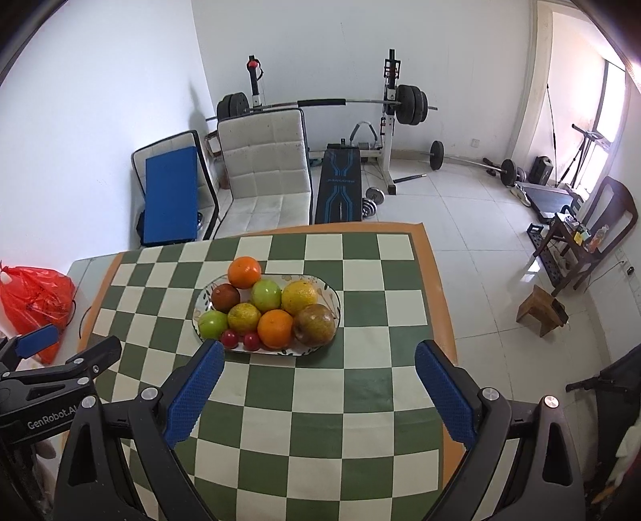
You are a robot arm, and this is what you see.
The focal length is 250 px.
Q: What depth would a depth sensor at the camera report for the surface at <484, 191>?
[a] 325.3 inches
[b] 72.9 inches
[c] 154.0 inches
[d] 687.3 inches
A: [b] 72.9 inches
Q: Can you measure the surface at <520, 282> to the surface at <242, 307>?
[a] 68.0 inches
[b] 116.6 inches
[c] 199.9 inches
A: [a] 68.0 inches
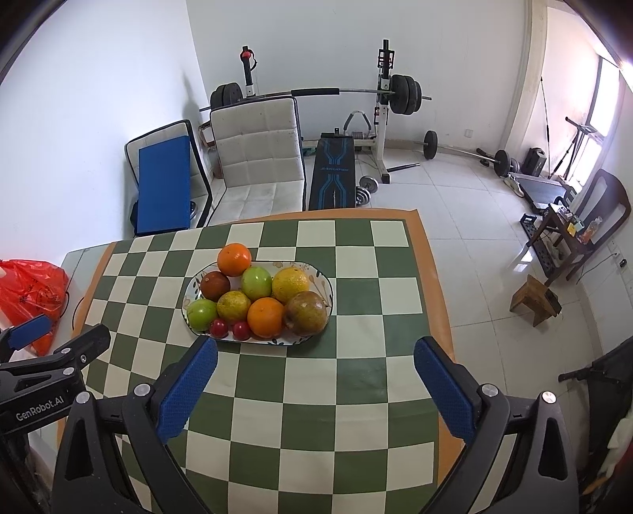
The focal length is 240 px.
Q: What depth would a depth sensor at the camera report for the surface at <394, 135>?
[a] 80.0 inches
[b] 173.5 inches
A: [a] 80.0 inches
Q: Can you measure the surface at <418, 320> to the surface at <284, 367>?
[a] 5.8 inches
[b] 15.6 inches
[c] 9.6 inches
[d] 3.6 inches
A: [c] 9.6 inches
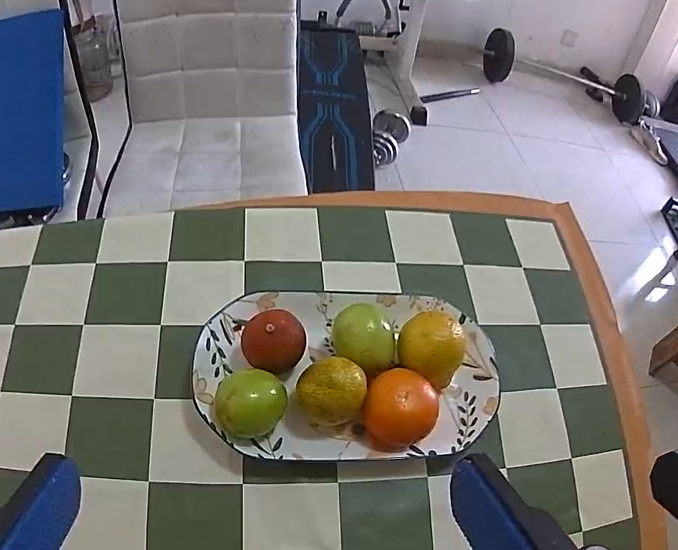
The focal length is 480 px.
Q: What depth would a depth sensor at the camera report for the surface at <551, 246>?
[a] 7.0 inches
[b] 41.2 inches
[c] 22.8 inches
[d] 12.6 inches
A: [c] 22.8 inches
Q: Can you measure the surface at <42, 155> to the surface at <551, 246>?
[a] 4.2 inches
[b] 8.6 inches
[c] 17.7 inches
[d] 36.5 inches
A: [d] 36.5 inches
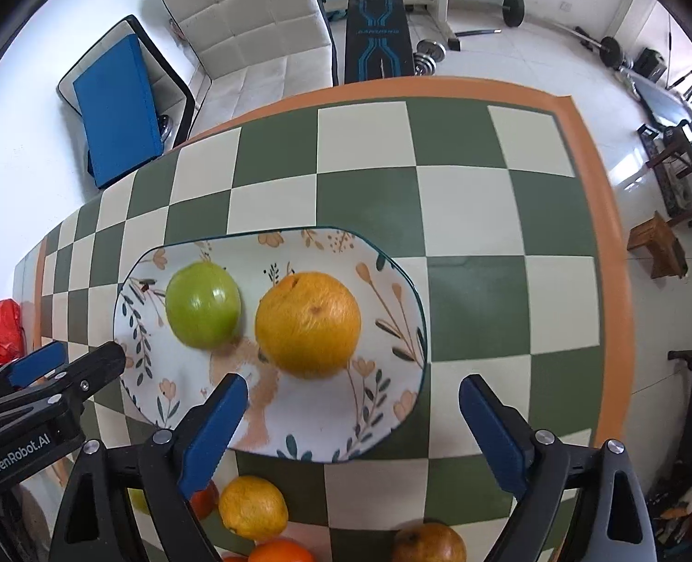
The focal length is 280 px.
Q: What depth would a depth sensor at the camera report for the surface at <199, 353>?
[a] 4.2 inches
[b] 2.1 inches
[c] 8.3 inches
A: [c] 8.3 inches
Q: Can you measure the surface at <138, 411> to the surface at <476, 347>?
[a] 92.4 inches
[b] 25.3 inches
[c] 13.2 inches
[d] 48.3 inches
A: [c] 13.2 inches
